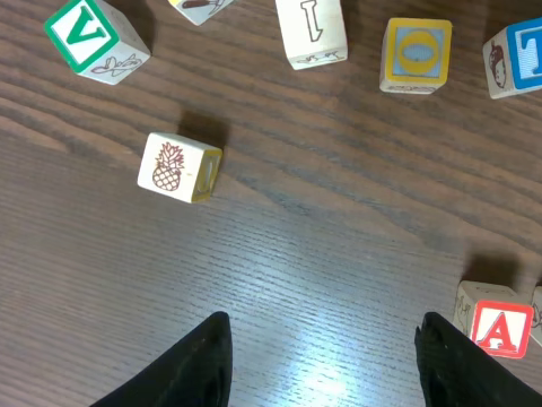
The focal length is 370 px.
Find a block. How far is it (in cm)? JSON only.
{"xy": [96, 40], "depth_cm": 18.1}
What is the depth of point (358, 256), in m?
0.219
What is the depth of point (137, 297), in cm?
23.2
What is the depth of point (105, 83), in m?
0.215
